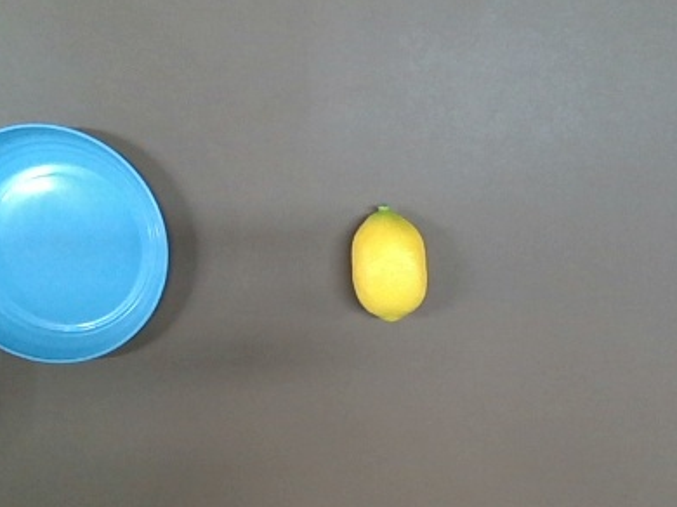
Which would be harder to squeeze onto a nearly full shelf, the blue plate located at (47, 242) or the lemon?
The blue plate.

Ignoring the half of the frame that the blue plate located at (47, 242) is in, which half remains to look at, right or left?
Right.

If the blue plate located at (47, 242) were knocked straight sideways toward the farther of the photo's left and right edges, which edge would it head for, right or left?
Right.

